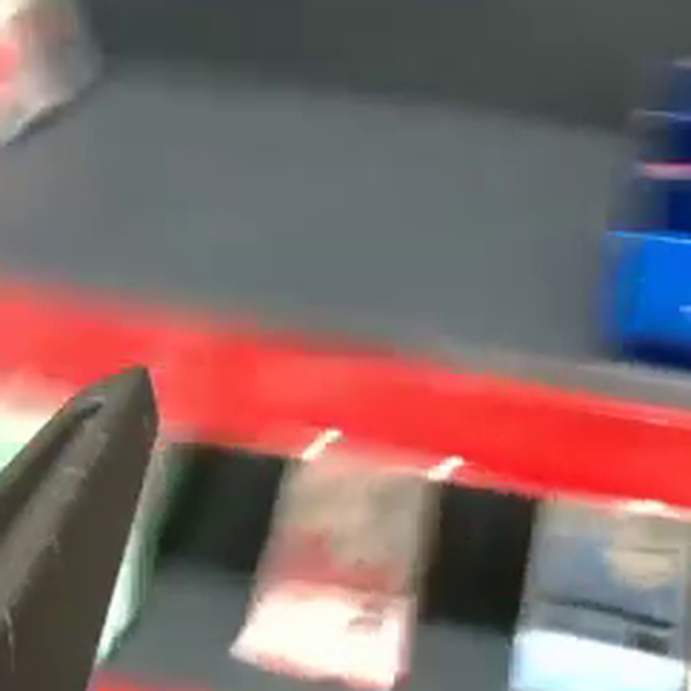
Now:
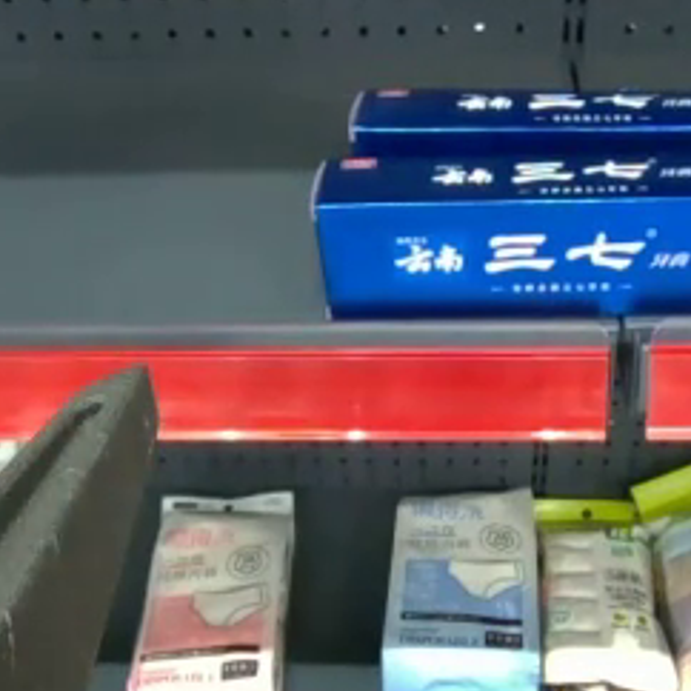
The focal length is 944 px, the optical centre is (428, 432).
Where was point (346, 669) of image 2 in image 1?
[479, 635]
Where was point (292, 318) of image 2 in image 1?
[556, 348]
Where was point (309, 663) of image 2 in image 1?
[442, 622]
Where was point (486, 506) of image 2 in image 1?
hidden
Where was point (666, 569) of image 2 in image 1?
out of view
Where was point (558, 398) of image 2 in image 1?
out of view
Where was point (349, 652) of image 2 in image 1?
[478, 619]
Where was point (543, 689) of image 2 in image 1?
out of view
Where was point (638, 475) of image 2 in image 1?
out of view
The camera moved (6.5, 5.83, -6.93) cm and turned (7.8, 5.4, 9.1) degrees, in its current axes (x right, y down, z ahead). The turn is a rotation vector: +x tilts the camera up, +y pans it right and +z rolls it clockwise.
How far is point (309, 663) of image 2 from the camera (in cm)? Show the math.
Match in image 1: (442, 622)
Lens distortion: small
Without the rotation = (442, 622) rotated by (-7.8, -5.4, -9.1) degrees = (394, 763)
Disparity in y = 763 - 663 = 100 px
Pixels from centre = 763 - 432 = 331 px
Depth = (focal length * move down - pixels from centre * move ahead) / disparity = (944 * 5.83 - 331 * (-6.93)) / 100 = (5503.52 - (-2293.83)) / 100 = 7797.35 / 100 = 78.0 cm
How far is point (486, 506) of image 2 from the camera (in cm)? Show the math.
Match in image 1: hidden, so can't triangulate
Depth by eye: about 81.5 cm
